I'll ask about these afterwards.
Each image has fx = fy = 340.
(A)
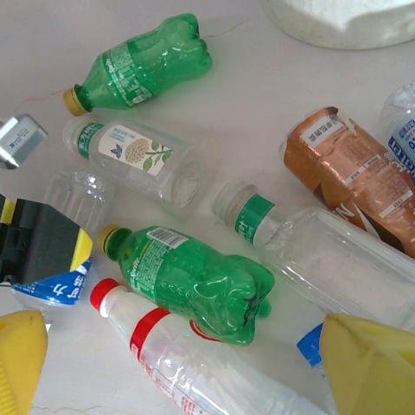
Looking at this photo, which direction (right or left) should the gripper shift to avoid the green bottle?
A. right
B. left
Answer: A.
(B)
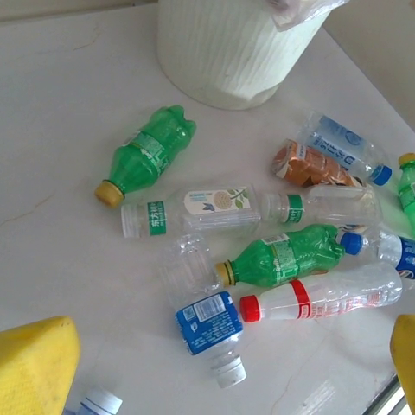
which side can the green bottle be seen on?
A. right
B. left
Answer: B.
